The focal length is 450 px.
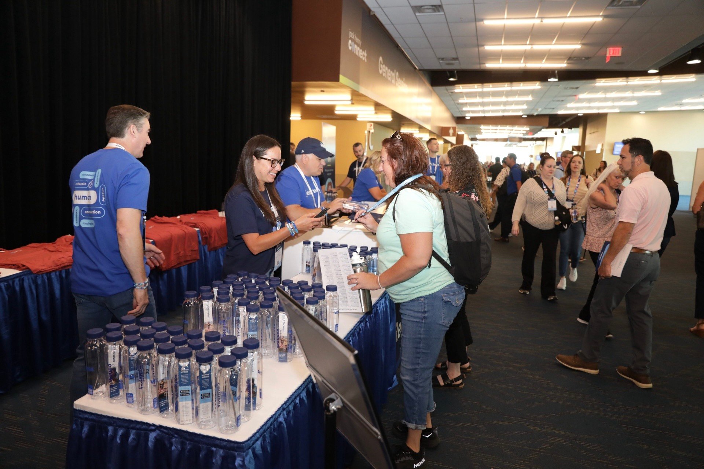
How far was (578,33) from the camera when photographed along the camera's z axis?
753 cm

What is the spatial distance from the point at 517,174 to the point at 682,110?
14.7 metres

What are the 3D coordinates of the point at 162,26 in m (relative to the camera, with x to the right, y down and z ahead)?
(-1.90, -2.09, 4.53)

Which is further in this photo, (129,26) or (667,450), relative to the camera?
(129,26)

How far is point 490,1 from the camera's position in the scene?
6.18 m

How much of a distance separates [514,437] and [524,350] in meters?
1.34

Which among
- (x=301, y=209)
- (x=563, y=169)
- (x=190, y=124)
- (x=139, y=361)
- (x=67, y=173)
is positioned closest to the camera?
(x=139, y=361)

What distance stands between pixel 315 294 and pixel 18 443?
1.73 m

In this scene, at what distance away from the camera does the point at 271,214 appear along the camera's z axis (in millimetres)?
2373

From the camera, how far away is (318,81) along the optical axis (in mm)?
6359

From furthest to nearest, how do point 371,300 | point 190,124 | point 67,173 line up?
point 190,124, point 67,173, point 371,300

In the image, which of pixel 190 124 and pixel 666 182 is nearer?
pixel 666 182

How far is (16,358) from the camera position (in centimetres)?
270

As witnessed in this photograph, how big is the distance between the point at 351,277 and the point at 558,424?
1658 millimetres

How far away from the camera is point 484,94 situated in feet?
47.1

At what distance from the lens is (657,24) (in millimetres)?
7047

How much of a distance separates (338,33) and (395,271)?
205 inches

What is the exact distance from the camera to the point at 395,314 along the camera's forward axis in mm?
2748

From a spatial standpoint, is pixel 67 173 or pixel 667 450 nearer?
pixel 667 450

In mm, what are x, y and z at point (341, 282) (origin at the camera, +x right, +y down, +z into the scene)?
(-45, 216, 2025)

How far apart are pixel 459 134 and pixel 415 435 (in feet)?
56.0

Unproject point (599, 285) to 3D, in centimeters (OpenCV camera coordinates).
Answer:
(166, 34, 304)

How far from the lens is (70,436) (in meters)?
1.29
